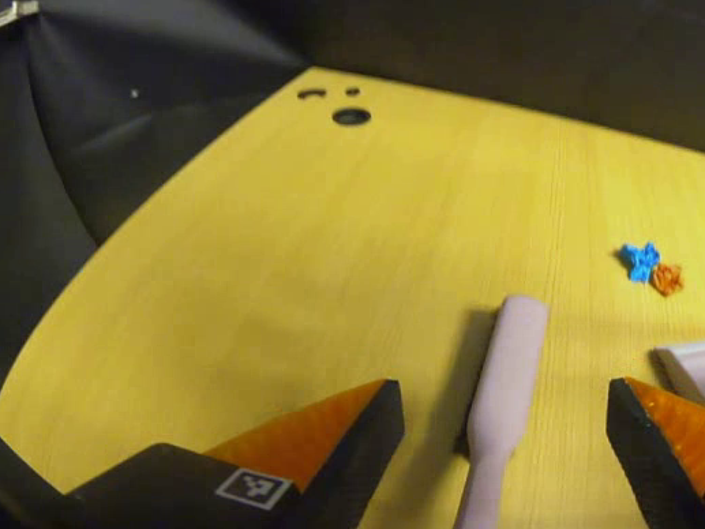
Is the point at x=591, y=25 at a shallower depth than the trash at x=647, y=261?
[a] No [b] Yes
[a] No
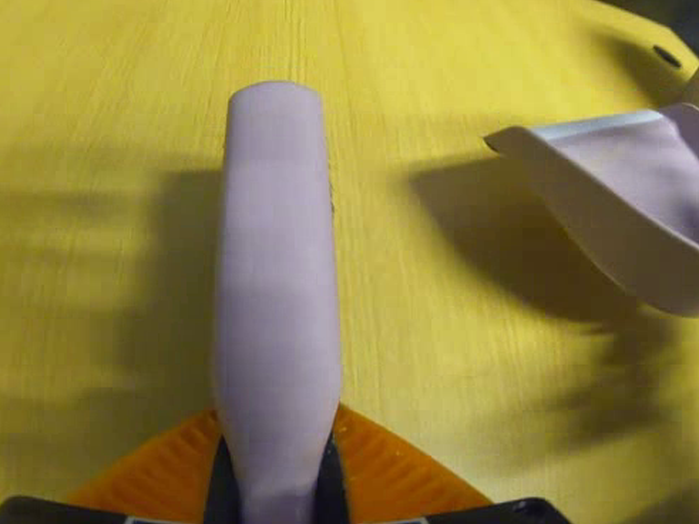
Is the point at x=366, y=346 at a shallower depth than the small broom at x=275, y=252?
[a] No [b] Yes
[a] No
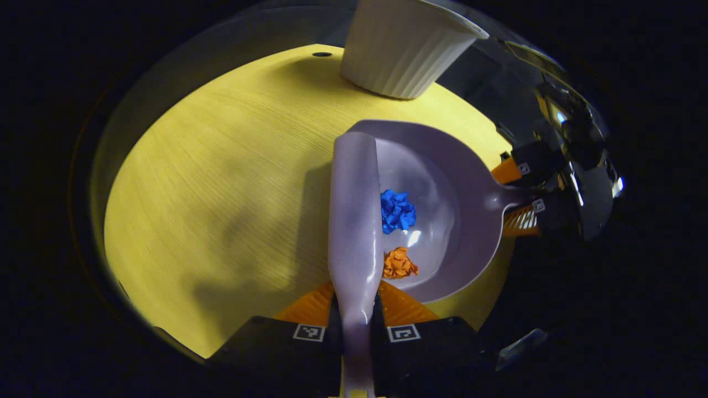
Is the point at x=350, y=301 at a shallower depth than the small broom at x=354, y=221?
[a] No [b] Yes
[b] Yes
